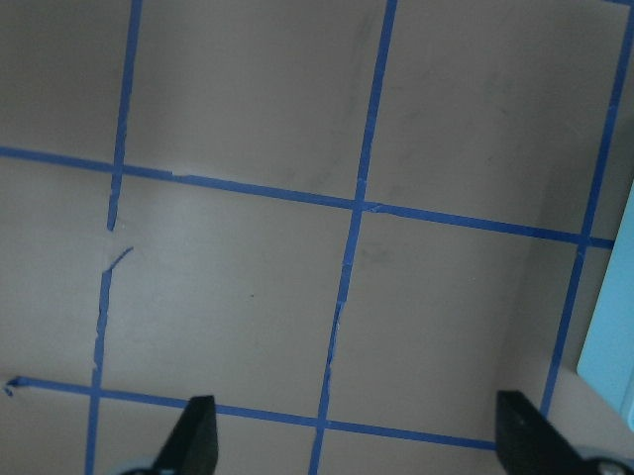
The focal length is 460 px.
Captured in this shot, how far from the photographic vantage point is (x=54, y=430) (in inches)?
19.70

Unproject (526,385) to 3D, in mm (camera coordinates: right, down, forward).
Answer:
(222, 165, 499)

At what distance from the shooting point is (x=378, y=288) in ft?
1.583

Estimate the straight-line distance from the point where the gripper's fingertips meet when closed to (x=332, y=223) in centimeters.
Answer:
32.1

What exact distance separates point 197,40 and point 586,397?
557 mm

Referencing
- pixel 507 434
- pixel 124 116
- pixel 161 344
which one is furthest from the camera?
pixel 161 344

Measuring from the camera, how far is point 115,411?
0.498 meters

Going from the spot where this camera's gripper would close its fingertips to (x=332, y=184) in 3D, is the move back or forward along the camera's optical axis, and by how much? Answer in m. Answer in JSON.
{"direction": "forward", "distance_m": 0.308}

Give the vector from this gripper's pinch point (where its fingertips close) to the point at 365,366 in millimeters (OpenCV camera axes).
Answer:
(34, 83, 334)

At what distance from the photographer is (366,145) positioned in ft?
1.518

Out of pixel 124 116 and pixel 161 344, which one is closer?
pixel 124 116

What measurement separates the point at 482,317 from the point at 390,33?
30.7cm

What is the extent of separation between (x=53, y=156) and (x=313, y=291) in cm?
29.7

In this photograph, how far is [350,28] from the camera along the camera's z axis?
44.7 cm

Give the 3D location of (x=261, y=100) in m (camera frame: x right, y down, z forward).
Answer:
(-0.062, -0.134, 0.456)

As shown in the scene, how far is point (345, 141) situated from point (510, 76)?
17.6 cm

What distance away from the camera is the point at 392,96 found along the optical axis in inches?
17.97

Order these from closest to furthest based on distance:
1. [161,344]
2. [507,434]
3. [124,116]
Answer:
[507,434], [124,116], [161,344]

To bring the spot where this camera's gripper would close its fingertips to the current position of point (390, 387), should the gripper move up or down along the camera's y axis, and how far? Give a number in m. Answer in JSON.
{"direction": "down", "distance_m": 0.106}

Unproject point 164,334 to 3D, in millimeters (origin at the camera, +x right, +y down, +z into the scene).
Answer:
(-168, 107, 487)

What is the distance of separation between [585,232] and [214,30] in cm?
42.9

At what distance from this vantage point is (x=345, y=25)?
447mm

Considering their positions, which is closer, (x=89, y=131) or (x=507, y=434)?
(x=507, y=434)

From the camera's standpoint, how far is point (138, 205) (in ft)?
1.536

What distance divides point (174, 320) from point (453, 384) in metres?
0.307

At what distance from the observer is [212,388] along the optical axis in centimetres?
49.6
